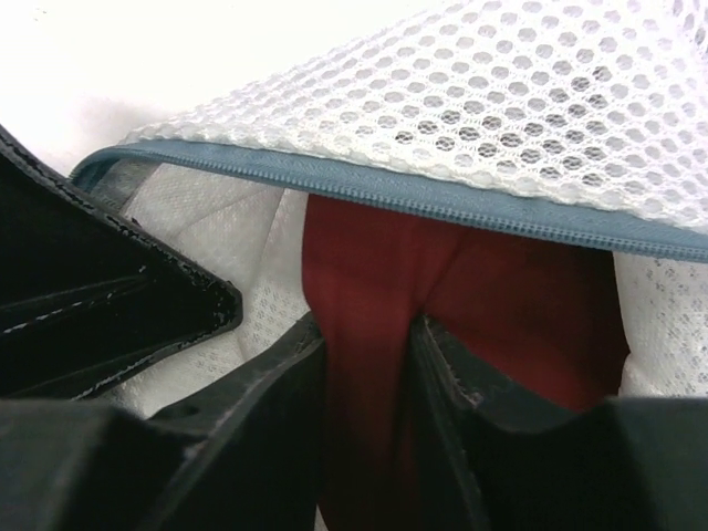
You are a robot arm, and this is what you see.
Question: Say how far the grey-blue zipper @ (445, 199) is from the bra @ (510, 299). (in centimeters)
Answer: About 6.5 cm.

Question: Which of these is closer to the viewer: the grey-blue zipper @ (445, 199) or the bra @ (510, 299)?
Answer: Closer: the grey-blue zipper

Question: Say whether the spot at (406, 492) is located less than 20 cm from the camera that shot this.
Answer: yes

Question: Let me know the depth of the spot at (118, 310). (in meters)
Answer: Roughly 0.122 m from the viewpoint.

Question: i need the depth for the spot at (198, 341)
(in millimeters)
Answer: Maybe 147 mm.

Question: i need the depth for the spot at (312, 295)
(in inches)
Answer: It's roughly 5.2 in from the lens.

